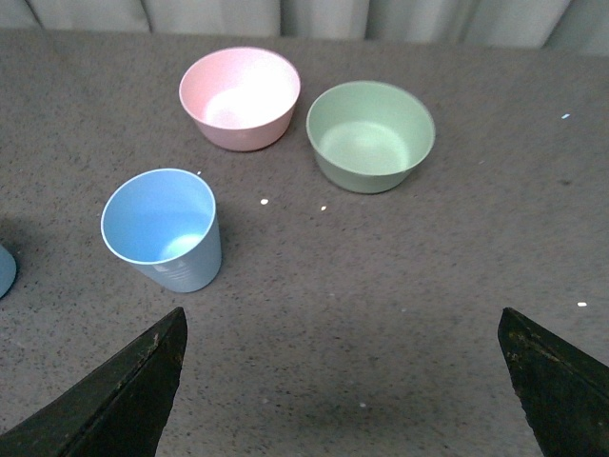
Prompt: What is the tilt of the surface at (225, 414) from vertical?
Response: about 90 degrees

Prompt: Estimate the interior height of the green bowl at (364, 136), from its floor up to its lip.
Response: about 4.4 centimetres

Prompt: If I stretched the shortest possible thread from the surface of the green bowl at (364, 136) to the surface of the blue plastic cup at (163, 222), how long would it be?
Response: about 10.2 centimetres

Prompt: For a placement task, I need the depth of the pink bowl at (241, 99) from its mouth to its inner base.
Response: about 4.5 centimetres

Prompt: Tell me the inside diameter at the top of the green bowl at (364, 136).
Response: about 11.1 centimetres

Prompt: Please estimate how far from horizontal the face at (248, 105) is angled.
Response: about 12 degrees

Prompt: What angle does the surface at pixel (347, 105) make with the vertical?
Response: about 18 degrees

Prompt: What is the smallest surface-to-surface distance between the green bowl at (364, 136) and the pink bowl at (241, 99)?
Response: about 1.5 centimetres

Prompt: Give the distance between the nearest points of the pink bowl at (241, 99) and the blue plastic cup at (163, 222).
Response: about 8.5 centimetres

